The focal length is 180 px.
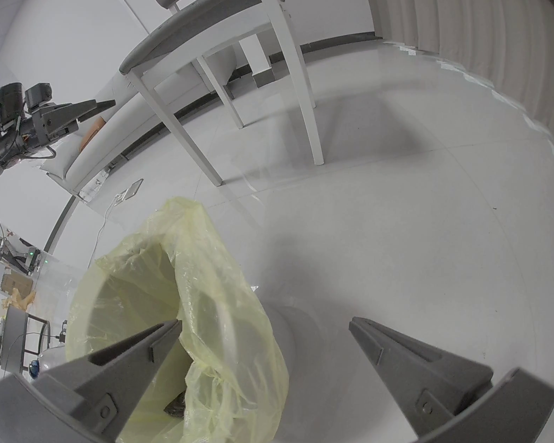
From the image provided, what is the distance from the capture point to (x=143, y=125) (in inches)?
44.49

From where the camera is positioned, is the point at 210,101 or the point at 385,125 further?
the point at 210,101

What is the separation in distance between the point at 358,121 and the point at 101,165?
220.9 cm

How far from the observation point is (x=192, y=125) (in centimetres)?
113.2

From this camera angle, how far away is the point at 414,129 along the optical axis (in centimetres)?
44.2

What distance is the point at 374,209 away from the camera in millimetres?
358

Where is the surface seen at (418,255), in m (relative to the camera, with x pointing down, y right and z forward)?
(0.058, 0.256, 0.280)

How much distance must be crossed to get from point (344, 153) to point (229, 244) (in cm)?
39.0

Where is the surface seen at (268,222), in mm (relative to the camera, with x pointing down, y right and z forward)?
(1, -21, 434)

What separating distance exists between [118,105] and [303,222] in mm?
2219

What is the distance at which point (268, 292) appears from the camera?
34.0 cm

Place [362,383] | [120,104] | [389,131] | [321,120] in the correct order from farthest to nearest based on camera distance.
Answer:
1. [120,104]
2. [321,120]
3. [389,131]
4. [362,383]

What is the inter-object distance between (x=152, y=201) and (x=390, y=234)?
2.928 ft

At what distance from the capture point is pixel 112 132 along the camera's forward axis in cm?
111.7

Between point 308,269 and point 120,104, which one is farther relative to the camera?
point 120,104

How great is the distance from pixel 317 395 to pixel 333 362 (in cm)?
6.0

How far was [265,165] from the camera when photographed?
1.834ft

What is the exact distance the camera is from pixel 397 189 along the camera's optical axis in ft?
1.195

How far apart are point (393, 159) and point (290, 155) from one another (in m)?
0.288

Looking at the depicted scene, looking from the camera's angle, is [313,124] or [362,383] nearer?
[362,383]

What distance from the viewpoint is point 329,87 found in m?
0.753

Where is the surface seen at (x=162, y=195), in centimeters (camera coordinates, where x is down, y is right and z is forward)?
(-12.3, -50.3, 71.3)

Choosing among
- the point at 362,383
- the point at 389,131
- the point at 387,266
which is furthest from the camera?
the point at 389,131
